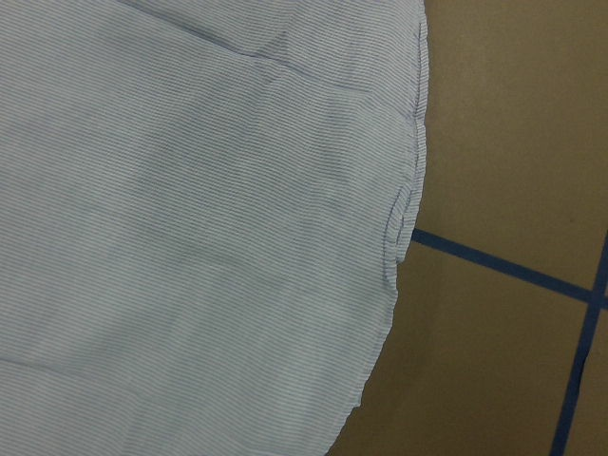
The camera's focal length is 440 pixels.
[request] Judge whether the spot at (180, 285) lies more than 20 centimeters away from the camera.
[reply] Yep
[request] Using depth, how far is the spot at (286, 332) from the spot at (23, 315)? (Unit: cm)
[reply] 17.0
[request] How far does the camera sit from the spot at (286, 332)? (Unit: cm)
[reply] 29.0
[request] What's the camera's distance to the spot at (15, 47)? (Unit: cm)
[reply] 32.1
[request] How far away from the viewer does the spot at (23, 315) sit? (Unit: cm)
[reply] 28.2
[request] Not the pixel distance, the real one: how far is the spot at (133, 338) from the spot at (345, 28)? (Unit: cm)
[reply] 26.0
[request] How far off is the spot at (133, 338) from whoever took this picture? (Unit: cm)
[reply] 28.4
